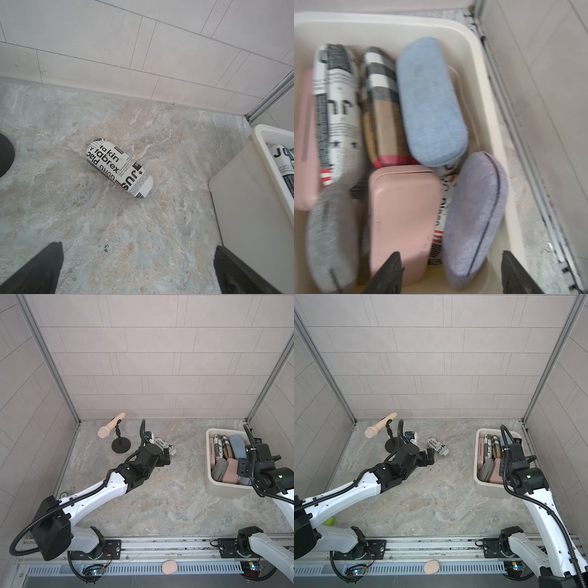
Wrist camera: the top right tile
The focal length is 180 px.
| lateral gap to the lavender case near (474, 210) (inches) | right by 1 |
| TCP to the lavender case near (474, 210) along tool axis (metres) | 0.06 |
